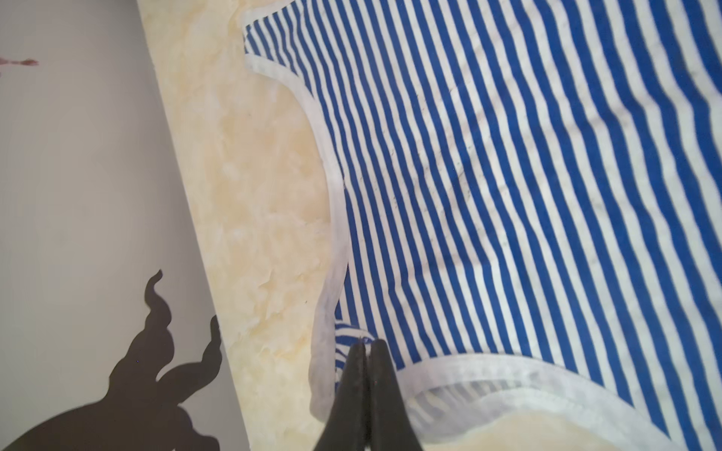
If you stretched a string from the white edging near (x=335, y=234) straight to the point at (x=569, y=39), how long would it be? 17.5 cm
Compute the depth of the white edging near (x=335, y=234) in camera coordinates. 19.8 cm
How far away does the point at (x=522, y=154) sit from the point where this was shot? 14.1 cm
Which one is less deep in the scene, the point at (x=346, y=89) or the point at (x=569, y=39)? The point at (x=569, y=39)
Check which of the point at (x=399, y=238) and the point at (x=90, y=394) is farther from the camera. The point at (x=90, y=394)
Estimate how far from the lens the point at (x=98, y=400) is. 22.8 cm
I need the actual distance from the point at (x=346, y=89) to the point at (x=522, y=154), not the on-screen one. 12.5 cm
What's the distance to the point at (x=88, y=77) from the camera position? 29.6 cm
